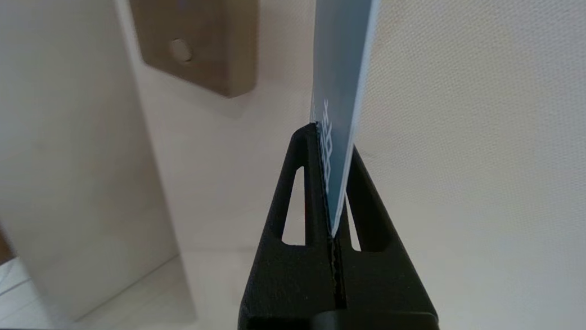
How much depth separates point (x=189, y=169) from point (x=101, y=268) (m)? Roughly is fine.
about 0.54 metres

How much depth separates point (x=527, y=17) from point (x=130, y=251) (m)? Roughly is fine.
about 0.77 metres

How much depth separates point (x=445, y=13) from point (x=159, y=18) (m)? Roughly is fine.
about 0.06 metres

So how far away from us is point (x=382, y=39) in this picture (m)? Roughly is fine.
about 0.16 metres

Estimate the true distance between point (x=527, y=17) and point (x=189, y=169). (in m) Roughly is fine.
about 0.26 metres

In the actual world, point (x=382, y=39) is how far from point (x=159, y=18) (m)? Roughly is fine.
about 0.12 metres

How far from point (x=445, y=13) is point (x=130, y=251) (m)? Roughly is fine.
about 0.93 metres

